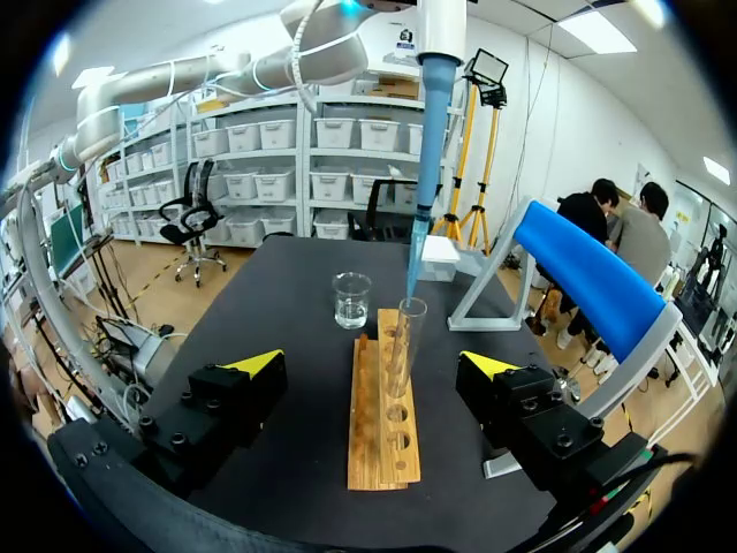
The test tube at (403, 339) and pixel (518, 97): which one is nearer to the camera?
A: pixel (518, 97)
B: the test tube at (403, 339)
Answer: B
Does pixel (261, 348) or pixel (475, 265) sit farther from the camera?
A: pixel (475, 265)
B: pixel (261, 348)
Answer: A
How far does pixel (218, 194) lie from the point of view of this shot?
A: 2.84 m
B: 4.43 m
C: 1.83 m
D: 1.17 m
Answer: C
Need depth of pixel (181, 252) from the camera.
A: 2.05 m
B: 1.25 m
Answer: A
the depth at pixel (207, 119)?
A: 2.94 m
B: 1.73 m
C: 5.00 m
Answer: B
From pixel (475, 265), how far is the test tube at (403, 339)?
A: 0.24 m
B: 0.50 m
Answer: B
Check whether the distance from the camera to pixel (503, 141) is below 1.2 m.
A: Yes
B: No
Answer: B
